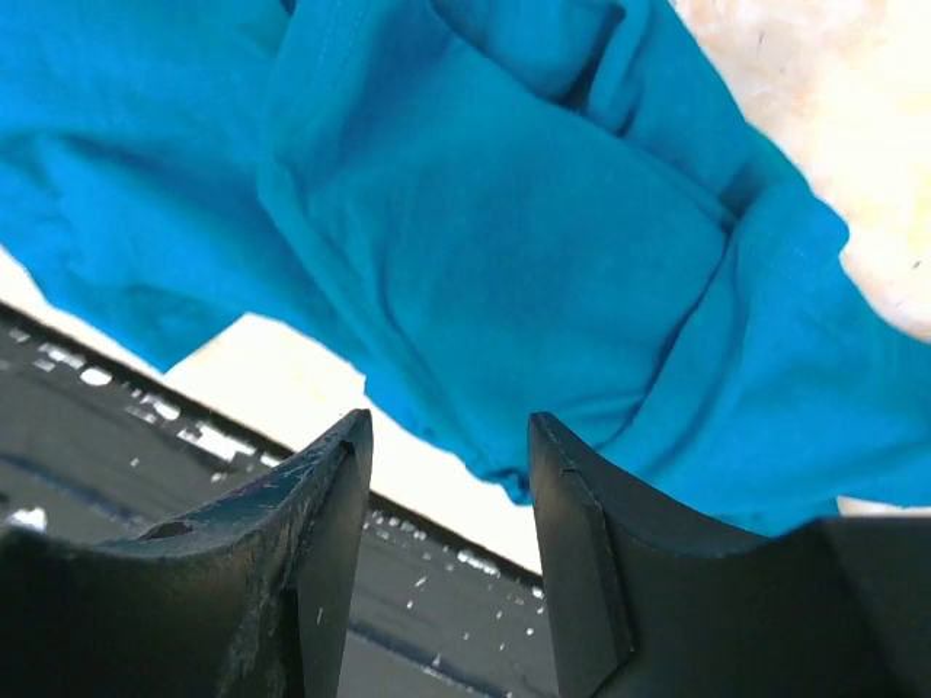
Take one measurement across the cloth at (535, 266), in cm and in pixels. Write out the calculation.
Actual span ≈ 31.1 cm
Edges: (26, 266), (840, 266)
Span in the image = 840 - 26 = 814 px
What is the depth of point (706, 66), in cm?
16.6
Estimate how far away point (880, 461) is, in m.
0.198
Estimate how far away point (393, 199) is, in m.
0.159
